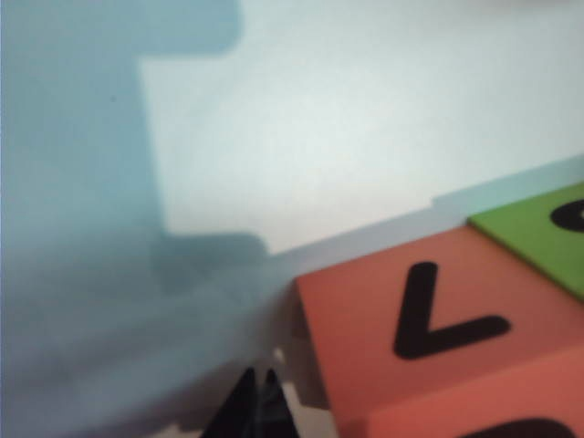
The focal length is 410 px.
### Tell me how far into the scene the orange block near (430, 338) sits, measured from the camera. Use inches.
about 3.0 inches

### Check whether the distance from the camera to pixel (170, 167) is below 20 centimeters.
yep

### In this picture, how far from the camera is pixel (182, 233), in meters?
about 0.106 meters

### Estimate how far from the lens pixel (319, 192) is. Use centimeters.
about 10.7 centimeters

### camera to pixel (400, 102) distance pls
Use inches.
about 4.0 inches

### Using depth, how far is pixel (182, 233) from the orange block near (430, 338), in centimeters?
about 6.4 centimeters

